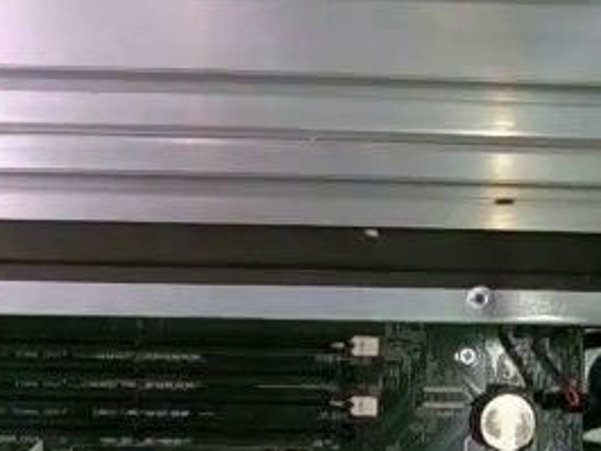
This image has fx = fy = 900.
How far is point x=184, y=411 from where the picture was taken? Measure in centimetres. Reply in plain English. Point x=184, y=411 is at a depth of 31.5 centimetres.
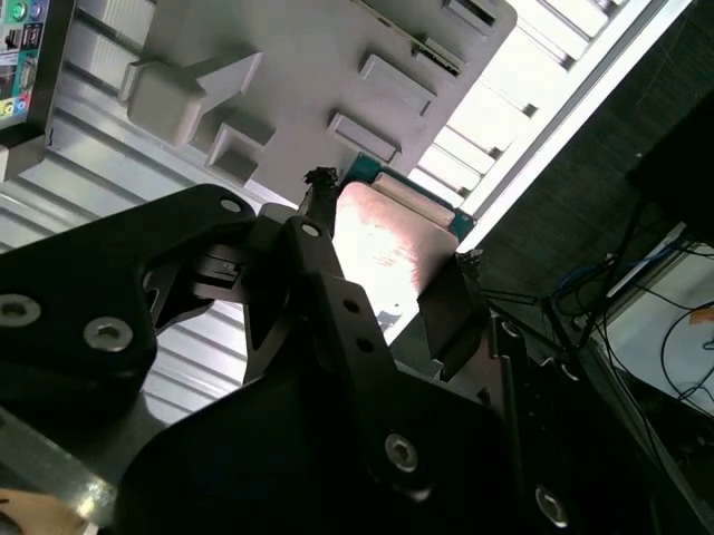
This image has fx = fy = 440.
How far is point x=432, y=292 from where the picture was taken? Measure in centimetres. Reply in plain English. Point x=432, y=292 is at a depth of 15.0 centimetres.
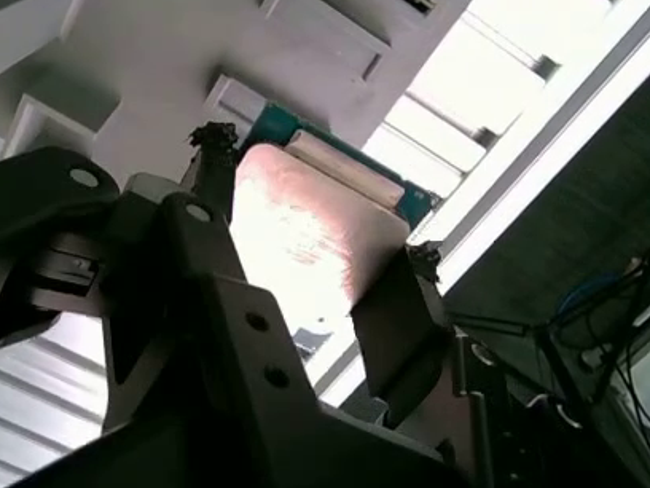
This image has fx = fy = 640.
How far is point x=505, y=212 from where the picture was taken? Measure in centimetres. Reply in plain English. Point x=505, y=212 is at a depth of 33.3 centimetres.
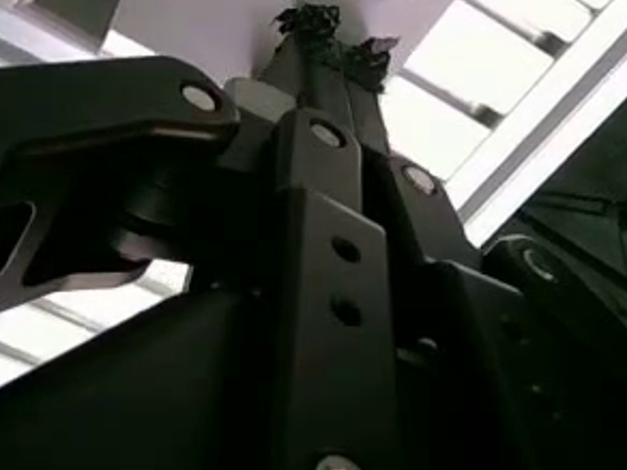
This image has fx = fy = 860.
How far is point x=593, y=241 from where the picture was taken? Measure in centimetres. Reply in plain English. Point x=593, y=241 is at a depth of 137.2 centimetres.
